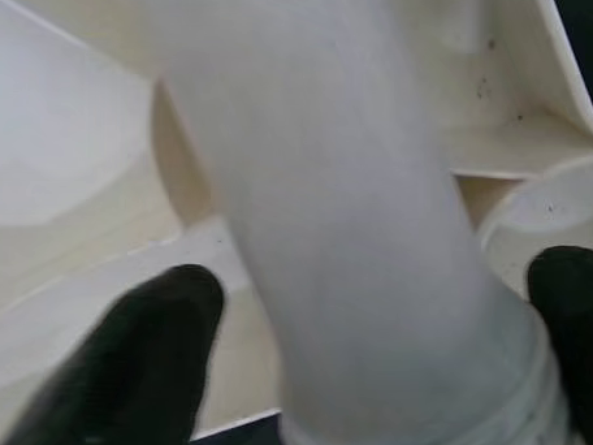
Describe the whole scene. A thick, pale tubular piece runs down through the middle of the view, with dark gripper fingertips on either side of it. Behind it are off-white molded surfaces with raised walls and recesses, and a few dark specks show at the upper right.
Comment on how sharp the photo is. The photo is soft and blurry, especially on the nearest surfaces.
Estimate depth: the surface at (x=457, y=333). Give it in mm. 73 millimeters
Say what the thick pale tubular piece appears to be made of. It appears to be made of white plastic.
